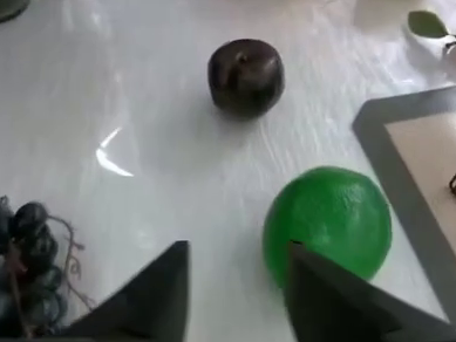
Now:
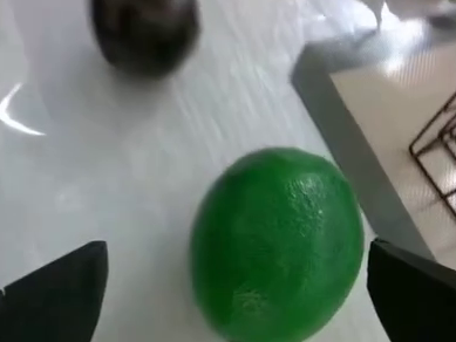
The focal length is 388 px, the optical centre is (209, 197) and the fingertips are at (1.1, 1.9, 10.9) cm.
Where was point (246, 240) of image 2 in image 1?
[302, 220]
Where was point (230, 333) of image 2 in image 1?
[287, 284]
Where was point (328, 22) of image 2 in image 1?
[388, 86]
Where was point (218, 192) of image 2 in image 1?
[283, 196]
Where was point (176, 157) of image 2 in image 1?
[257, 174]
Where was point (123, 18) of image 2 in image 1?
[232, 77]
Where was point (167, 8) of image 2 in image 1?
[260, 72]
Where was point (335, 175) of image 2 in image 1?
[370, 185]
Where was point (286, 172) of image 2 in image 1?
[332, 181]
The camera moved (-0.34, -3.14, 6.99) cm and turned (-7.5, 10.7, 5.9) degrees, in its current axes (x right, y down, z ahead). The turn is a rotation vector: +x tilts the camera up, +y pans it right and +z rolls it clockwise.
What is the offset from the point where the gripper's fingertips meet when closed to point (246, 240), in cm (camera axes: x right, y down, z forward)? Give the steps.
In image 1: (302, 220)
Lens distortion: small
Without the rotation = (302, 220) rotated by (7.5, -10.7, -5.9) degrees = (227, 163)
Disparity in y = 163 − 240 = -77 px
Pixels from centre = 163 − 197 = -34 px
Depth = (focal length × move down − pixels from centre × move ahead) / disparity = (388 × (-3.14) − (-34) × 6.99) / (-77) = (-1218.32 − (-237.66)) / (-77) = -980.66 / (-77) = 12.7 cm
Right of the camera = (x − centre x) × depth / focal length = (246 − 209) × 12.7 / 388 = 1.2 cm
Down from the camera = (y − centre y) × depth / focal length = (240 − 197) × 12.7 / 388 = 1.4 cm
From the fingertips = (right, down, depth) − fingertips = (1.2, 1.4, 12.7) − (1.1, 1.9, 10.9) = (0.1, -0.5, 1.8) cm
Between the fingers? no
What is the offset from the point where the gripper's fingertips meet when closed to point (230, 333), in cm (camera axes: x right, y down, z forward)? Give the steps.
In image 1: (287, 284)
Lens distortion: small
Without the rotation = (287, 284) rotated by (7.5, -10.7, -5.9) degrees = (218, 226)
Disparity in y = 226 − 333 = -107 px
Pixels from centre = 226 − 197 = 29 px
Depth = (focal length × move down − pixels from centre × move ahead) / disparity = (388 × (-3.14) − 29 × 6.99) / (-107) = (-1218.32 − 202.71) / (-107) = -1421.03 / (-107) = 13.3 cm
Right of the camera = (x − centre x) × depth / focal length = (230 − 209) × 13.3 / 388 = 0.7 cm
Down from the camera = (y − centre y) × depth / focal length = (333 − 197) × 13.3 / 388 = 4.7 cm
From the fingertips = (right, down, depth) − fingertips = (0.7, 4.7, 13.3) − (1.1, 1.9, 10.9) = (-0.4, 2.8, 2.4) cm
Between the fingers? no
